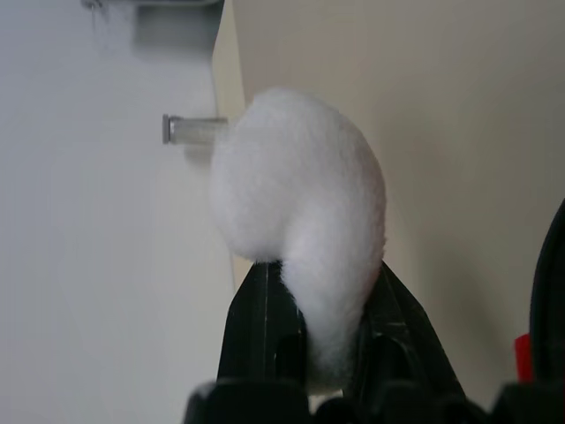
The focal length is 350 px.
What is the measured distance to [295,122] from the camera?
0.067 metres

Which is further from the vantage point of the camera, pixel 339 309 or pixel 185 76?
pixel 185 76

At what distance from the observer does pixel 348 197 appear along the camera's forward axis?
0.205 feet

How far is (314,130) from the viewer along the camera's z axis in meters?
0.066

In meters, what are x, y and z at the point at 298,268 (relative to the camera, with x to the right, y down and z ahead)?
(0.003, 0.010, 0.063)

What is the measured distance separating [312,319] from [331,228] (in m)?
0.016

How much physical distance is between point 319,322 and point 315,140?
0.033m

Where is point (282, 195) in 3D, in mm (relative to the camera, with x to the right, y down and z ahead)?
(0, -3, 64)

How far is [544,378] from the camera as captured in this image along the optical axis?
0.086 m

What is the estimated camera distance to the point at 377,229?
0.210 ft

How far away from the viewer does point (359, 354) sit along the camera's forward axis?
6.2 centimetres

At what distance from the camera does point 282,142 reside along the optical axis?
65 mm

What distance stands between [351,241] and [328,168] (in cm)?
1.4

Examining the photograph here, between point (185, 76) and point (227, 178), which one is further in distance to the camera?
point (185, 76)

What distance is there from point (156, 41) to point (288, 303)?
0.890 meters

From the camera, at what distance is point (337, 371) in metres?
0.063

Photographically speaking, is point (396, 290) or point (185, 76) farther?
point (185, 76)

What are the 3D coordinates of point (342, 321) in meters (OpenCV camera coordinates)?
(0.010, 0.019, 0.061)

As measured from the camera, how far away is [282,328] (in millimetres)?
57

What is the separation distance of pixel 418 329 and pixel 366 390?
14 millimetres

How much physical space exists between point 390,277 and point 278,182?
2.9 centimetres
